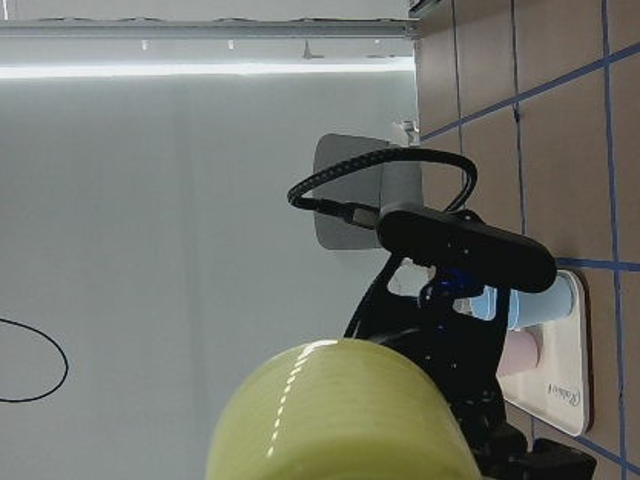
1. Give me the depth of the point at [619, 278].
The camera is 82cm from the point at [619, 278].
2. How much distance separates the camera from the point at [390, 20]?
154cm, roughly.
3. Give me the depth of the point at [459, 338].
Approximately 32cm.
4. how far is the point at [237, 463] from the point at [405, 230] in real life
Roughly 21cm.
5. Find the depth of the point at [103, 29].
About 148cm.
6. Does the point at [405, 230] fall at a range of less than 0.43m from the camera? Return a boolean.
true
